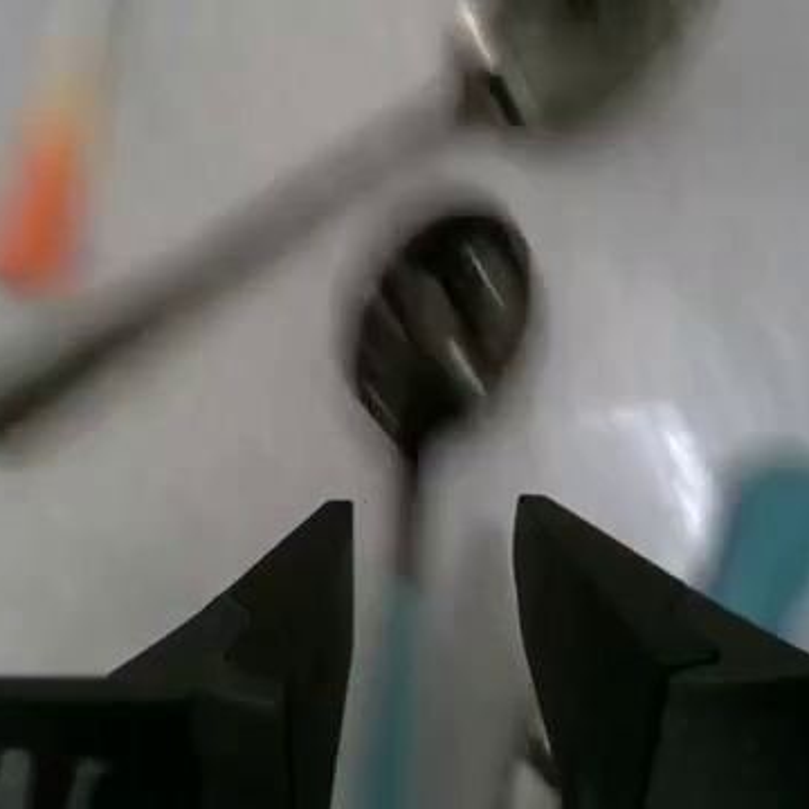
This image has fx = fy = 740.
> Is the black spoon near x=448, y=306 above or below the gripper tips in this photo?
above
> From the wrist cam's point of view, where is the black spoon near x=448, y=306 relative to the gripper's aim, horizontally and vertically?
0.3in right and 1.0in up
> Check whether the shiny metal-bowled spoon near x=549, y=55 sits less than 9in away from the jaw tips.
yep
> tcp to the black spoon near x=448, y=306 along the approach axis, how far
approx. 1.7in
